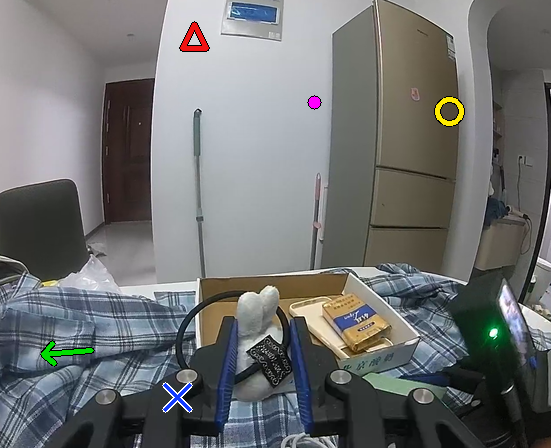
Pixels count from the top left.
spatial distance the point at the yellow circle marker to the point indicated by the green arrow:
61 inches
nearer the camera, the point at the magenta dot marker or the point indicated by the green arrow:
the point indicated by the green arrow
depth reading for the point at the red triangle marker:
45 inches
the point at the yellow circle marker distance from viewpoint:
42 inches
